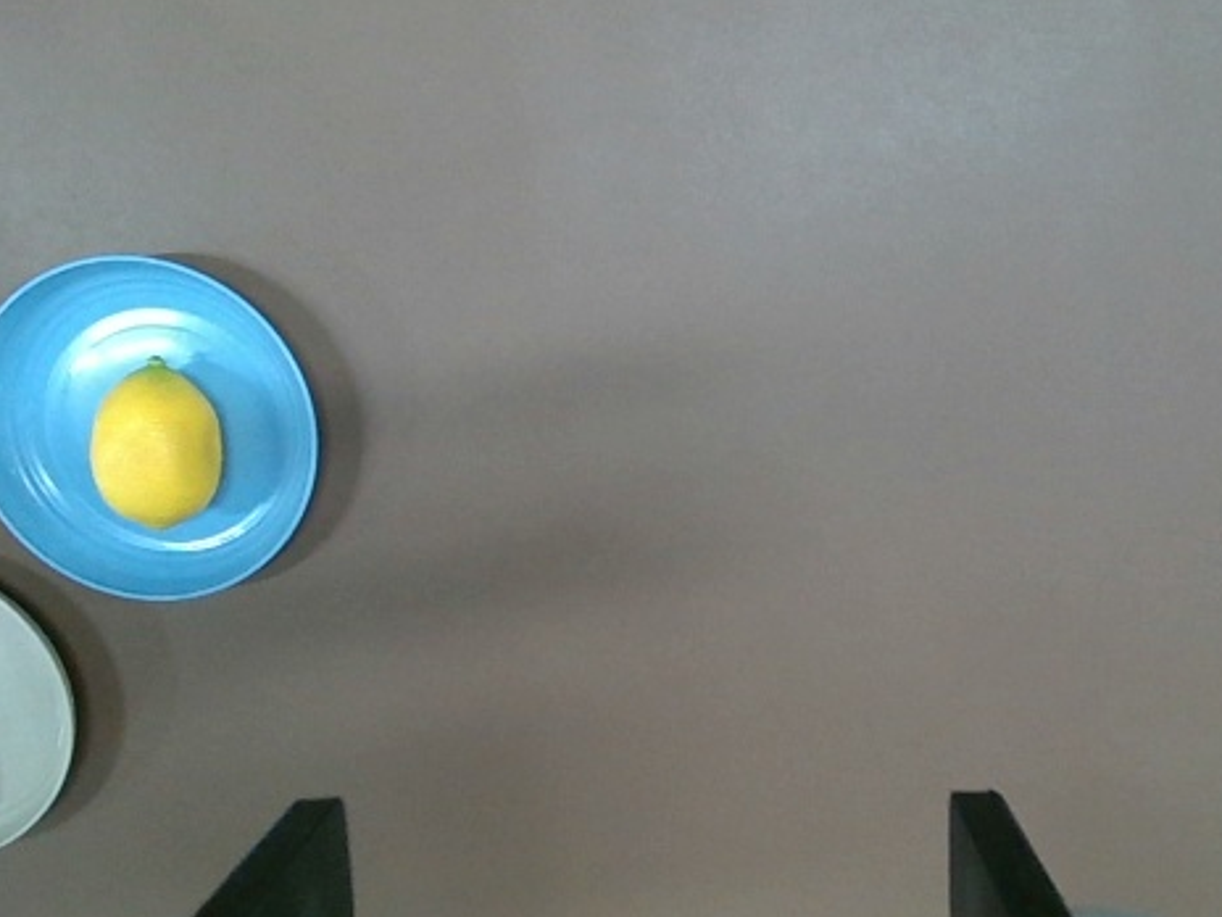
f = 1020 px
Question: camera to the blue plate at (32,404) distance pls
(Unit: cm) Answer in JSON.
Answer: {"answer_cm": 57.0}

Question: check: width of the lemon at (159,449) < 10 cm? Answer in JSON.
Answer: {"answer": true}

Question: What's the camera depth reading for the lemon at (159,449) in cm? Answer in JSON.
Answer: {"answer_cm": 53.0}

